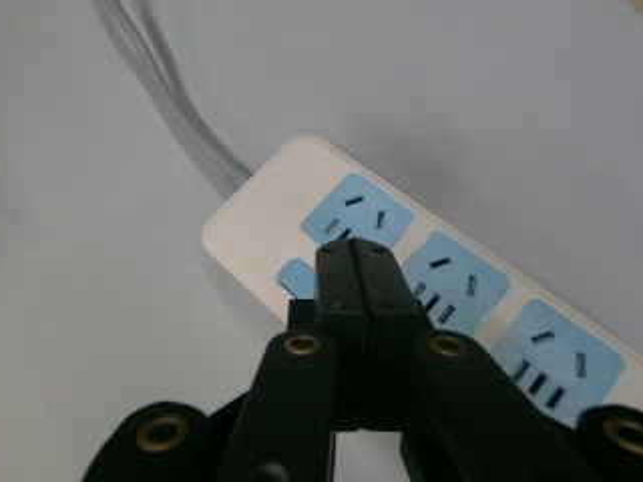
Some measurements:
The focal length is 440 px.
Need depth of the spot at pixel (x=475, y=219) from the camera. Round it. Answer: 8 inches, roughly.
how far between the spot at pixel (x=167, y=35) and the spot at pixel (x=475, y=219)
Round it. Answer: About 9 inches.
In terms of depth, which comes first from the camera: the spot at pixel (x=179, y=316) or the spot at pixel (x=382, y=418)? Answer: Going with the spot at pixel (x=382, y=418).
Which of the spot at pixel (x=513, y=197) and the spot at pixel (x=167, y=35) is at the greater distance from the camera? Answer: The more distant is the spot at pixel (x=167, y=35).
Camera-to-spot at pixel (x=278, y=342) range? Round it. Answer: The camera is 3 inches from the spot at pixel (x=278, y=342).
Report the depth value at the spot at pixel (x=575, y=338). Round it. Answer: It's about 6 inches away.
